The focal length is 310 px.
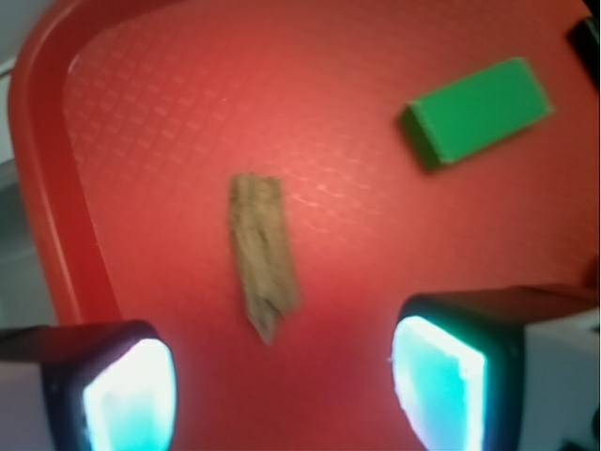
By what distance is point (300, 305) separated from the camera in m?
0.118

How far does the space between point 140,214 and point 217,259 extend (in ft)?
0.124

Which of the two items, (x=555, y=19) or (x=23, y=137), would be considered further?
(x=555, y=19)

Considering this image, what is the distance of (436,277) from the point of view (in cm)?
12.9

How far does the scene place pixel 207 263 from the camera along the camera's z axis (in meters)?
0.127

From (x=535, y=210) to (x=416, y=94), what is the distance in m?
0.076

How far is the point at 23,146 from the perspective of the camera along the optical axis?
0.392 ft

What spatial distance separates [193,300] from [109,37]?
12.6 centimetres

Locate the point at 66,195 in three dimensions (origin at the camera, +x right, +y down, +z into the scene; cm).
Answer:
(-9.0, -1.4, 12.3)

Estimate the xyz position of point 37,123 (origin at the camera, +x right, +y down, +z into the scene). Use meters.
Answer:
(-0.105, -0.045, 0.123)

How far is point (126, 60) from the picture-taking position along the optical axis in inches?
5.27

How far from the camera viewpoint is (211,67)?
0.134 meters

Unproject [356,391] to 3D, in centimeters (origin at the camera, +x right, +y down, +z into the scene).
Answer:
(2.9, 6.6, 12.5)

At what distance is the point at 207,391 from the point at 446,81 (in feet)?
0.559

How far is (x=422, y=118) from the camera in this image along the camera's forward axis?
119 millimetres

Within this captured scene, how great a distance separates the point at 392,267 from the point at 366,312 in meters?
0.022

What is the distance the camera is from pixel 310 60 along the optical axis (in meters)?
0.135

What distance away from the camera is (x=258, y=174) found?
13.0 centimetres

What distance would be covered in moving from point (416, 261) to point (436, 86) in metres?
0.079
